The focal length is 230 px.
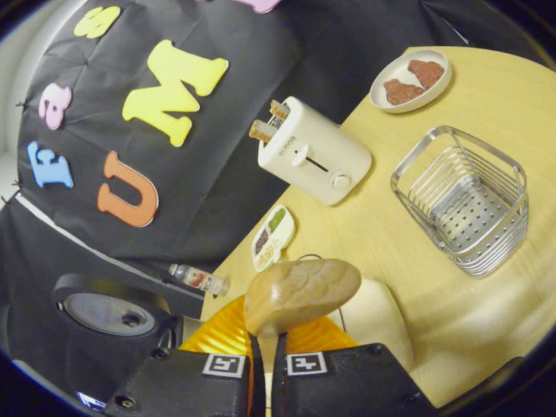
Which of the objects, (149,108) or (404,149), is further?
(149,108)

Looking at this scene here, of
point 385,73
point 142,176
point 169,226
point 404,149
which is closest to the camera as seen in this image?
point 404,149

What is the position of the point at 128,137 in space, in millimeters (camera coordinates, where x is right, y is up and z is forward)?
(-544, 296, 645)

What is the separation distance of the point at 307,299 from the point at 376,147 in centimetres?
37.9

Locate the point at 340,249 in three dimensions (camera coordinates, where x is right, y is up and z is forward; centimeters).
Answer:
(9.5, -7.1, 32.7)

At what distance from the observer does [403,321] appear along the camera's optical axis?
16.6 centimetres

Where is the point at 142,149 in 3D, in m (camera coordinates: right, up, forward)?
(-0.486, 0.239, 0.671)

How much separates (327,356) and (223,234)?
83.0 centimetres

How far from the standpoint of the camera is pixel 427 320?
0.151 m

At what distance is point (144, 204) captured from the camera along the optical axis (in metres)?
0.767

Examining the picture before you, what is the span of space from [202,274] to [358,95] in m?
0.756

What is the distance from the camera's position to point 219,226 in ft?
2.759

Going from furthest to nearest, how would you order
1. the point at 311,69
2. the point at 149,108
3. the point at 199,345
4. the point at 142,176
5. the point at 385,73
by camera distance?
the point at 142,176
the point at 149,108
the point at 311,69
the point at 385,73
the point at 199,345

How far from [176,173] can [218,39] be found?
535mm

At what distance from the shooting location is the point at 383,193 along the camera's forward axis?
0.301 meters

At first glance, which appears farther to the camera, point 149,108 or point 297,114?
point 149,108

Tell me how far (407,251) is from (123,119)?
0.914 meters

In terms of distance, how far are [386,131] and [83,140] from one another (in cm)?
101.9

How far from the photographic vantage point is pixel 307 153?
12.21 inches

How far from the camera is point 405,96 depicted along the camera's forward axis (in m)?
0.332

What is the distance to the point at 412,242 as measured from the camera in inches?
8.70

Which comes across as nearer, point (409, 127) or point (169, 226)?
point (409, 127)

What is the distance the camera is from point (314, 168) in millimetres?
327
